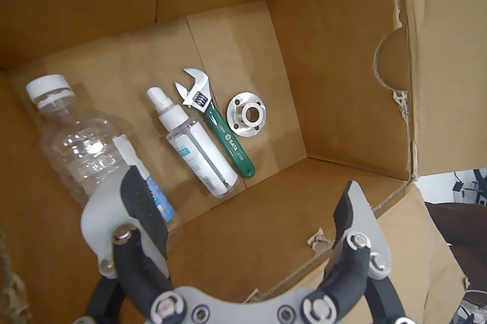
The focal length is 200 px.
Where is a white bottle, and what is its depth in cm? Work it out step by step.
Pixel: (188, 137)
Edges: (149, 89), (231, 190)
Apparent size = √((231 - 149)² + (190 - 89)²) = 130 px
True size ≈ 13.8 cm
Distance = focal length × true size / apparent size = 200 × 13.8 / 130 = 21.2 cm
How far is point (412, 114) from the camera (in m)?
0.165
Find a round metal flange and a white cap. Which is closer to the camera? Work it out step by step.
Round metal flange: pixel (246, 109), depth ≈ 24.2 cm
White cap: pixel (171, 114), depth ≈ 20.2 cm
Compare the depths: 20.2 < 24.2
Answer: white cap
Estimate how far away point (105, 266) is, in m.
0.077
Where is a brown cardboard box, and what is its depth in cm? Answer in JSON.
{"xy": [298, 38], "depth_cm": 22.3}
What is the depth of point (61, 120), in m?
0.161
